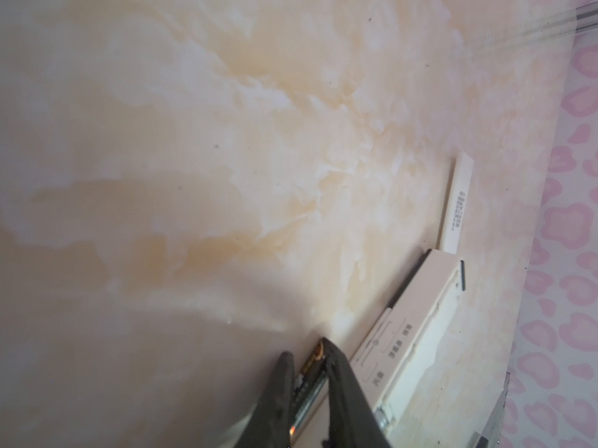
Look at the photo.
**At what distance from the camera does point (499, 126) appear? In centimetres, please.**
23 centimeters

**Of point (355, 220) and point (180, 310), which lies nearer to the camera?**
Point (180, 310)

**Quick one: how much further out is point (594, 268) than point (260, 421)? In centimetres, please.**
41 centimeters

**Do you think point (487, 200) or point (347, 118) is closer to the camera?**
Point (347, 118)

**how far apart point (347, 118) and point (260, 421)
In centimetres, please.**
10 centimeters

